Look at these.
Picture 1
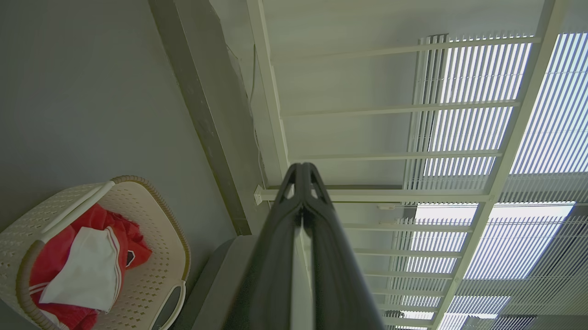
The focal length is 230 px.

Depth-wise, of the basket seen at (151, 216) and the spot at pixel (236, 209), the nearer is the basket seen at (151, 216).
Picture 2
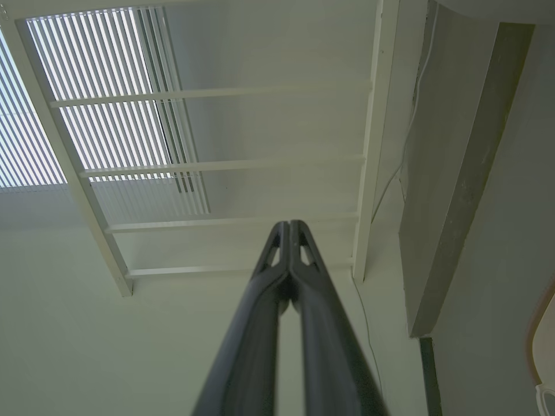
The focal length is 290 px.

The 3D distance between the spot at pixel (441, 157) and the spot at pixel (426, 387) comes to 77.9 centimeters.
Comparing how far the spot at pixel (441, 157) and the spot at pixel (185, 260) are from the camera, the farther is the spot at pixel (185, 260).
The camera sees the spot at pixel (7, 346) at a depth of 102.3 centimeters.
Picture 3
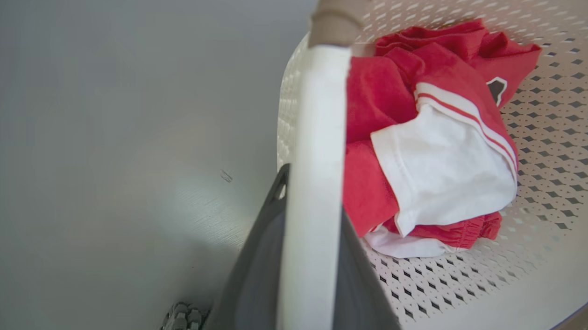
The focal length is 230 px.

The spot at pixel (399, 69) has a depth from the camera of 16.6 centimeters.
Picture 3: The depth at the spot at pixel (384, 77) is 15.7 centimeters.
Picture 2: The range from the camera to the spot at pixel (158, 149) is 92.6 centimeters.
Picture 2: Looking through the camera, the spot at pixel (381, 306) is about 100.3 centimeters away.
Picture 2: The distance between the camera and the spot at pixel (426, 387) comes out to 94.4 centimeters.
